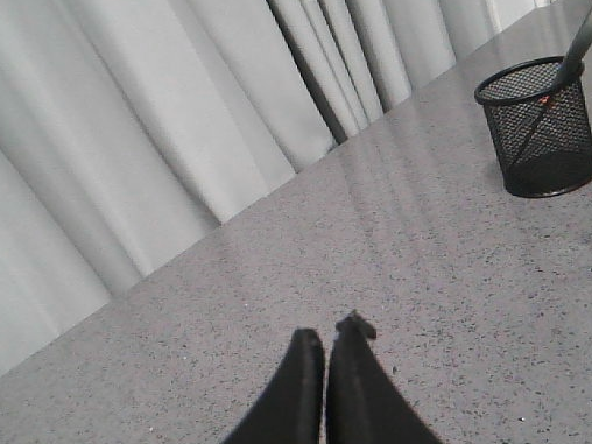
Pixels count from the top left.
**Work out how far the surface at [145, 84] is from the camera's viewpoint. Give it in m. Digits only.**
0.648

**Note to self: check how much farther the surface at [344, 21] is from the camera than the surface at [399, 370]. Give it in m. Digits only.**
0.442

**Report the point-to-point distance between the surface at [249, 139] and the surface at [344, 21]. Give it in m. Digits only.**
0.251

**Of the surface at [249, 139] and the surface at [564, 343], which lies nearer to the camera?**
surface at [564, 343]

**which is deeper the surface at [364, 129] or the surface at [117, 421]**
surface at [364, 129]

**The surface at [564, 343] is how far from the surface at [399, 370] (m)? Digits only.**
0.104

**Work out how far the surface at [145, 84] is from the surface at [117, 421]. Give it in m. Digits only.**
0.361

